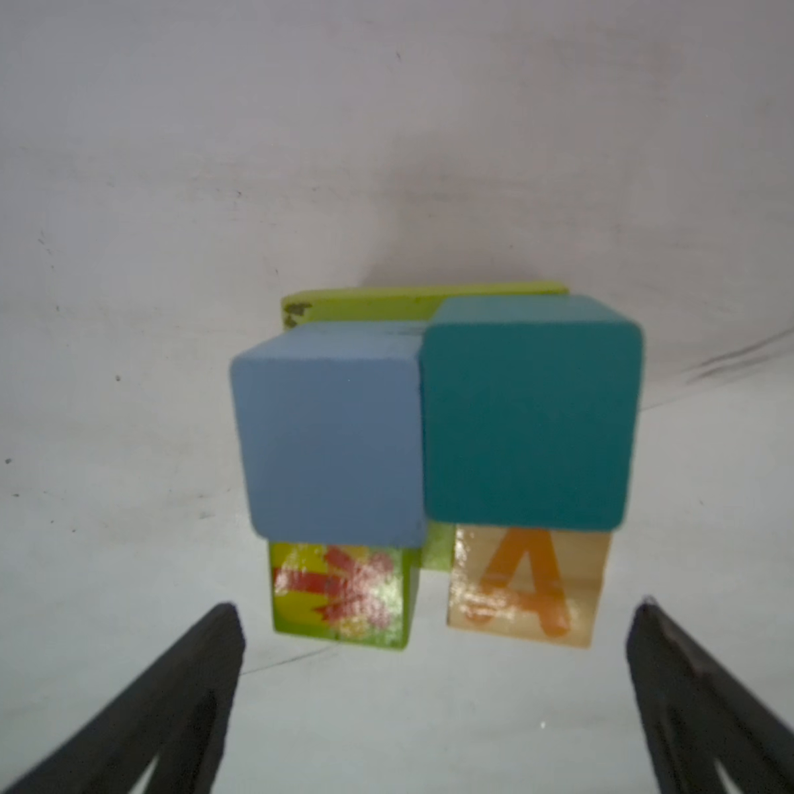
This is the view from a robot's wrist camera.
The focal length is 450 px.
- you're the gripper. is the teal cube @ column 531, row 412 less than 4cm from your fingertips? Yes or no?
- no
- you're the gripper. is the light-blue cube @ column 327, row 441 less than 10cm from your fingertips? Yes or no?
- yes
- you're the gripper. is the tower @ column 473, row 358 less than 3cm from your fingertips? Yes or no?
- no
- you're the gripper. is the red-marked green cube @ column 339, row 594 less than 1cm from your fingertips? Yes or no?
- no
